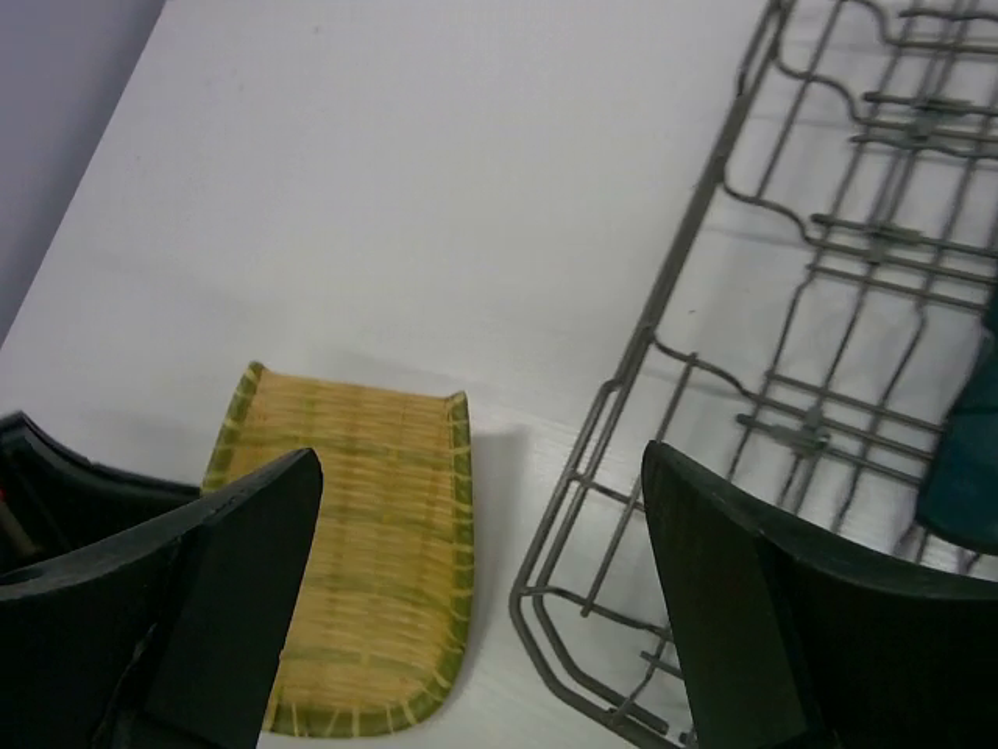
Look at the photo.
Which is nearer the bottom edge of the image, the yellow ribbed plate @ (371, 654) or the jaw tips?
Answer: The yellow ribbed plate @ (371, 654).
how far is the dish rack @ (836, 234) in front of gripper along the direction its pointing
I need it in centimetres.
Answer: 21.6
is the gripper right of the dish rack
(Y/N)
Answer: N.
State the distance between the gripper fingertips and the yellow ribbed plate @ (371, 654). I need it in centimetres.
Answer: 27.3
